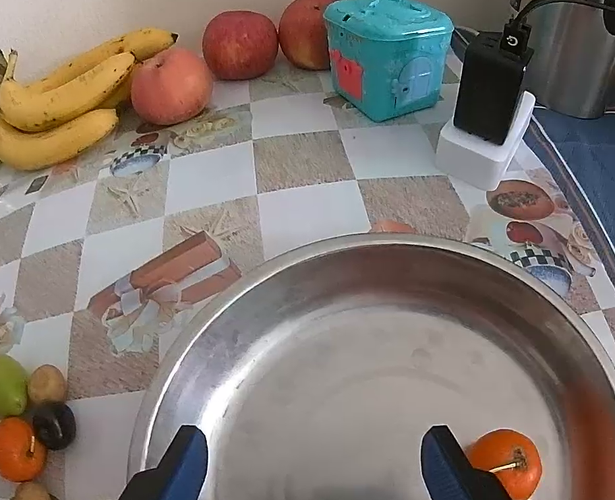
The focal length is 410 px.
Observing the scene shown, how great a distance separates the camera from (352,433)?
176 millimetres

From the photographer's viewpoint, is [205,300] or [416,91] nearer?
[205,300]

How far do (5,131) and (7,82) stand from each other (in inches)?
2.13

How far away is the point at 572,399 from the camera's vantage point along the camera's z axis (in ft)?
0.525

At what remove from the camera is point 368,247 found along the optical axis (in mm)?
199

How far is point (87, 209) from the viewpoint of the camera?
28.6 centimetres

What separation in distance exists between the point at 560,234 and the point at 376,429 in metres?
0.180

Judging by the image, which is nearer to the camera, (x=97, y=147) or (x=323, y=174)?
(x=323, y=174)

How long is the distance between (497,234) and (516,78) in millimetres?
100

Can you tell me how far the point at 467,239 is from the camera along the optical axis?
0.237m

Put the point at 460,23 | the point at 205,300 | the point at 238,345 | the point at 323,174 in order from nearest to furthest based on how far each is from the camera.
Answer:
the point at 238,345 → the point at 205,300 → the point at 323,174 → the point at 460,23

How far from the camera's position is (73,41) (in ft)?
1.207

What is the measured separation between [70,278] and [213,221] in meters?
0.110

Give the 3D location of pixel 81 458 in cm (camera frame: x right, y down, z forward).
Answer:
(-12.8, 10.9, 17.7)

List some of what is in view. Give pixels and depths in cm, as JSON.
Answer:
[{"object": "black charger", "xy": [492, 87], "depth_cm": 21.5}, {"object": "teal box", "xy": [386, 57], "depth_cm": 26.0}, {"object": "mango", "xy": [0, 385], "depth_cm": 17.4}, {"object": "steel thermos", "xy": [567, 49], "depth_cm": 28.9}, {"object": "steel bowl", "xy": [287, 338], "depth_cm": 20.3}]

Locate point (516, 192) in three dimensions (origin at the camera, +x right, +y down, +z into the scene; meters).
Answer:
(0.147, -0.047, 0.260)

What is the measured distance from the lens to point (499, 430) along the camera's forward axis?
0.489 feet

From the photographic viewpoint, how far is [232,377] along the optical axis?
0.190m
